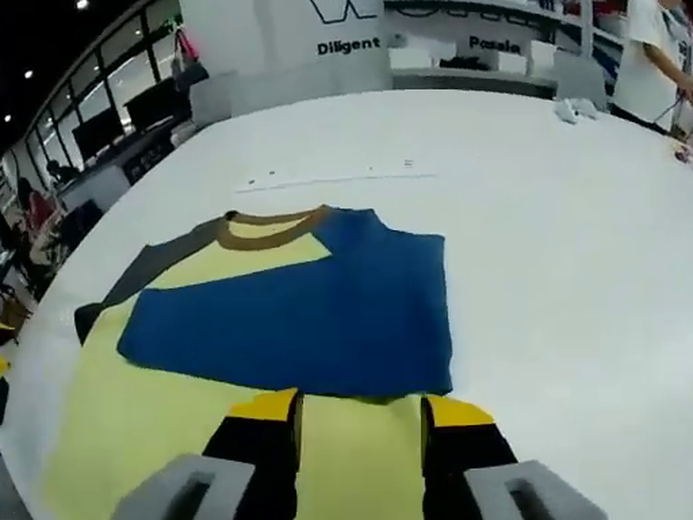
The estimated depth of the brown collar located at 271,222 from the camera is 31.0cm.
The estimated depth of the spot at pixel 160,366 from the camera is 18.8cm.
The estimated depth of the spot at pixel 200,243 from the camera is 30.5cm.
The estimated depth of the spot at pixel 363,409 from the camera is 15.0cm.
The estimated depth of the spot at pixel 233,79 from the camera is 176.4cm.
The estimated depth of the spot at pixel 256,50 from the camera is 181.1cm.
